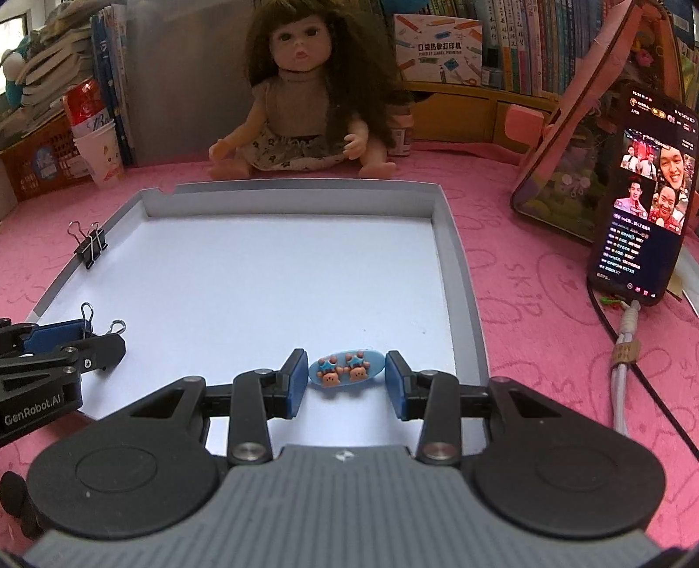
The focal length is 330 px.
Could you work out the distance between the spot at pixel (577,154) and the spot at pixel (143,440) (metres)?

0.324 metres

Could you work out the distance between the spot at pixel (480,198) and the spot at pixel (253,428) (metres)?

0.312 metres

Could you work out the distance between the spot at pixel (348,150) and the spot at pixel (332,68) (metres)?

0.104 metres

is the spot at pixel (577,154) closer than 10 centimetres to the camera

nope

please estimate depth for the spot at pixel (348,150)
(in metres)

0.298 metres

